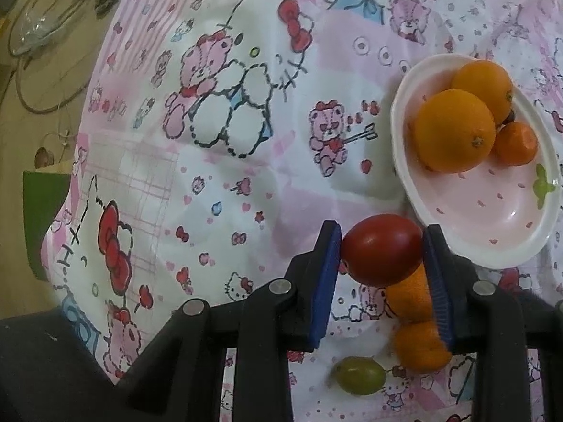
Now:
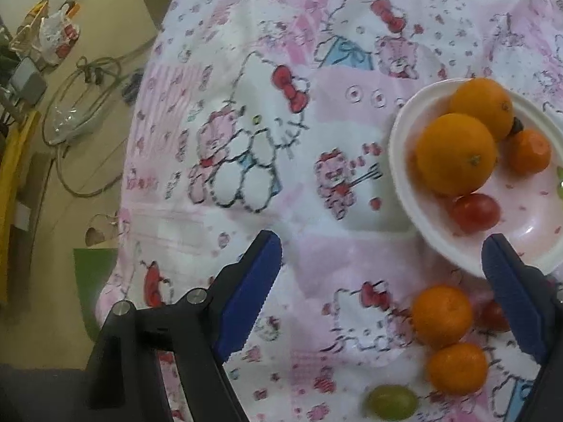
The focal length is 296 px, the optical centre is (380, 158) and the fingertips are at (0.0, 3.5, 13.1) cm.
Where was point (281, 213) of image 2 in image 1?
[268, 162]
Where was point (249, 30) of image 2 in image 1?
out of view
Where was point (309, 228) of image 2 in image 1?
[295, 182]
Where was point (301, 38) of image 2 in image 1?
out of view
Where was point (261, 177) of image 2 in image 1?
[251, 118]
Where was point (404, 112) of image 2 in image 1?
[410, 76]
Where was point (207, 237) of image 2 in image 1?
[180, 179]
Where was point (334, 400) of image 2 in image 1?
[302, 370]
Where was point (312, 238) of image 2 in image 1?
[296, 193]
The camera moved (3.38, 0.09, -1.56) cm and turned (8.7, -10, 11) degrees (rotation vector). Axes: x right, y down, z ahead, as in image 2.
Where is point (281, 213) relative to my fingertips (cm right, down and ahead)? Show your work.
Match in image 1: (268, 162)
Lens distortion: small
With the camera's turn undone = (268, 162) rotated by (-8.7, 10, -11) degrees = (329, 222)
Parallax in x = 329 - 281 = 48 px
Pixels from centre = 329 - 380 = -51 px
Depth = (focal length × move right - pixels from centre × move ahead) / parallax = (296 × 3.38 - (-51) × (-1.56)) / 48 = (1000.48 - 79.56) / 48 = 920.92 / 48 = 19.2 cm
Right of the camera ≈ -6.8 cm
Down from the camera ≈ 3.8 cm
Offset = (right, down, depth) - fingertips = (-6.8, 3.8, 19.2) - (0.0, 3.5, 13.1) = (-6.8, 0.3, 6.1) cm
Would the fingertips close on that exact spot? no
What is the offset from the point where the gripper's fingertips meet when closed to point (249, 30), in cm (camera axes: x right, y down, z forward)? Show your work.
Match in image 1: out of view, so can't triangulate
Depth ≈ 24.9 cm
Right of the camera ≈ -12.8 cm
Down from the camera ≈ -12.4 cm
Offset = (right, down, depth) - fingertips = (-12.8, -12.4, 24.9) - (0.0, 3.5, 13.1) = (-12.8, -15.9, 11.8) cm
Would the fingertips close on that exact spot? no
